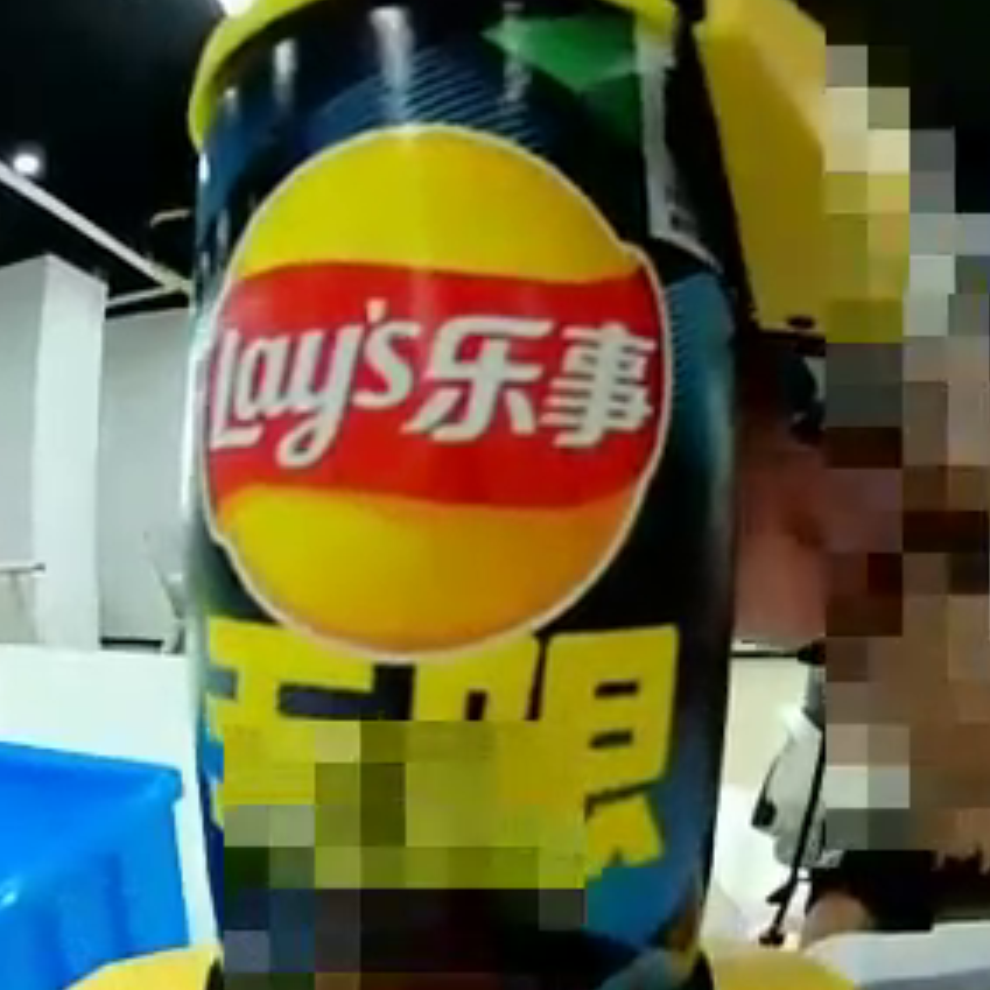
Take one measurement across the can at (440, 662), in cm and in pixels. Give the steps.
True size ≈ 4.9 cm
Edge pixels: (194, 662), (725, 662)
Size in the image = 725 - 194 = 531 px
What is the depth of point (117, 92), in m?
2.44
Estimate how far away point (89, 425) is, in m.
3.98
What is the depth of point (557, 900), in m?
0.06
